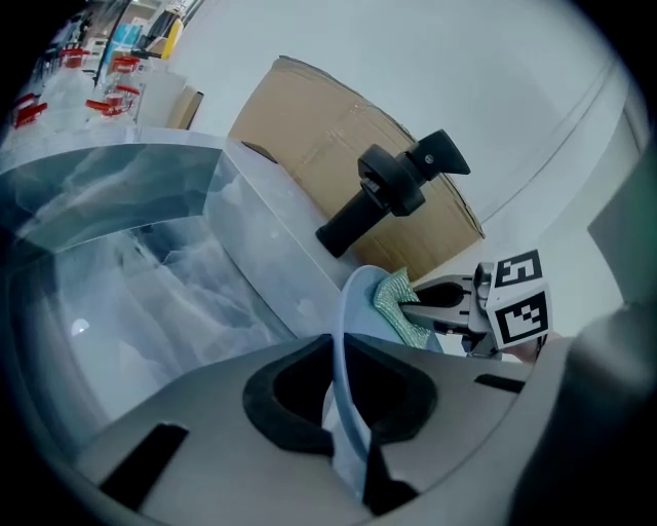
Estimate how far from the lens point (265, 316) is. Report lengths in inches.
8.9 inches
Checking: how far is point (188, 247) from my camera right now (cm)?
19.2 centimeters
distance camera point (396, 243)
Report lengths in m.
0.265 meters
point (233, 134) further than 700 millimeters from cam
no
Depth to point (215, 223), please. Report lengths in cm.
22.7 centimeters
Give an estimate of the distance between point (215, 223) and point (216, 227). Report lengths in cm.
0.7 centimeters
